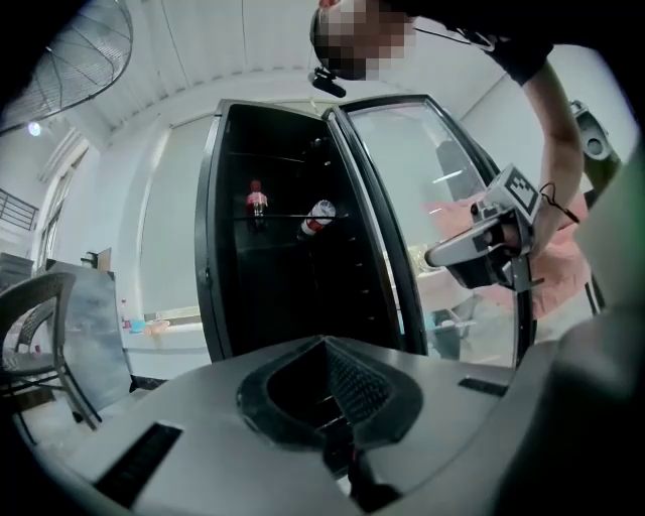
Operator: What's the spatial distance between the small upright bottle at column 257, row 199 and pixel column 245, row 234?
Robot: 18.1 cm
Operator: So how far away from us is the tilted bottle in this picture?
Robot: 41.2 cm
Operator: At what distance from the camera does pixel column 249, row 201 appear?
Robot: 37.6 cm
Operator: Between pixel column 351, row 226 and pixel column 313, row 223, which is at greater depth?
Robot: pixel column 313, row 223
